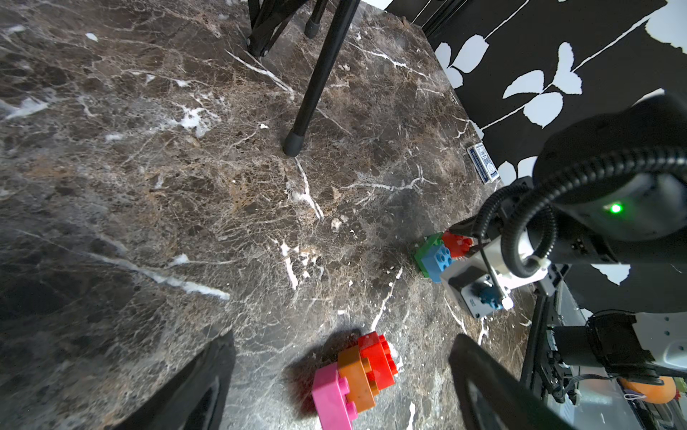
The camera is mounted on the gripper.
(1) What distance lies between the green brick @ (423, 252) and the tips of the gripper? Report lengths in m.
Solution: Roughly 0.253 meters.
